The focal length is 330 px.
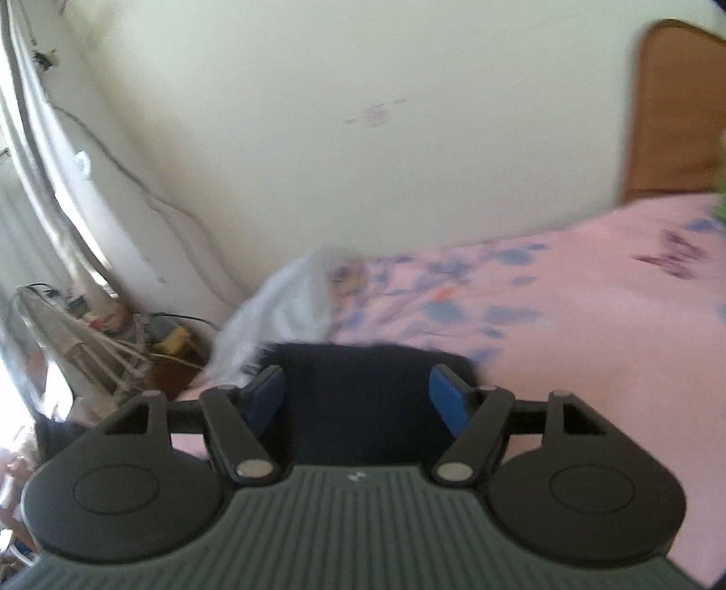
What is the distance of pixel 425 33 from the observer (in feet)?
0.90

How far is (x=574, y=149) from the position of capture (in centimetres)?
28.2

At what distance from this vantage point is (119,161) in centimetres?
57.1

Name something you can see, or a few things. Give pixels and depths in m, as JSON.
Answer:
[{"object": "pink bedsheet", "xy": [567, 326], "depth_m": 0.229}]

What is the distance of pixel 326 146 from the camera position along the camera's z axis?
0.44 m

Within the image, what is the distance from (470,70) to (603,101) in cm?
14.4

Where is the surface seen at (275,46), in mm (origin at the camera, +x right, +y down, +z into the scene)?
(-109, -338, 357)

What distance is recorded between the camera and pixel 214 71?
418 mm

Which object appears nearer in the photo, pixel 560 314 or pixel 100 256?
pixel 560 314

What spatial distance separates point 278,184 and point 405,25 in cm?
32.9

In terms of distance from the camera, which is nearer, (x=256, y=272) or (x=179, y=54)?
(x=179, y=54)

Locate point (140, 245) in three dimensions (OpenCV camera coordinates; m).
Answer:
(-0.456, -0.112, 0.612)

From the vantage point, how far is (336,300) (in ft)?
1.71

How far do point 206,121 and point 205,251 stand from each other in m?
0.31

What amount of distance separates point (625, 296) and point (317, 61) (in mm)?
420

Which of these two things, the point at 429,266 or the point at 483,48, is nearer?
the point at 483,48

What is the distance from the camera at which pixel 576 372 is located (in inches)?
7.68

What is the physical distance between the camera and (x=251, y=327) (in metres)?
0.52
